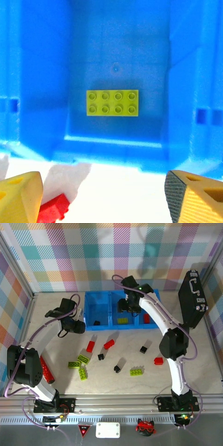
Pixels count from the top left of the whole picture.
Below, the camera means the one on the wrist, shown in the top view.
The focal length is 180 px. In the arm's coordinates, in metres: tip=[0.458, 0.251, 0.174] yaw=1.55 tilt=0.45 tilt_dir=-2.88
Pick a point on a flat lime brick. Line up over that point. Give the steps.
Flat lime brick: at (112, 102)
Spot straight below the gripper: (119, 135)
Offset right in the picture ~ -0.007 m
Offset up in the picture ~ 0.043 m
Picture right, in the arm's axes = (cos(yaw), sin(yaw)) = (cos(1.55), sin(1.55)) = (0.021, 1.000)
Picture up, in the arm's axes = (-sin(yaw), cos(yaw)) = (-1.000, 0.021)
Move = offset right * picture right + offset up * picture up = -0.007 * (0.021, 1.000) + 0.043 * (-1.000, 0.021) = (-0.043, -0.006) m
New position = tip + move = (0.458, 0.251) + (-0.043, -0.006) = (0.415, 0.245) m
Distance to move = sqrt((-0.043)**2 + (-0.006)**2) = 0.043 m
Already lined up (within 0.02 m)? 0.043 >= 0.02, so no
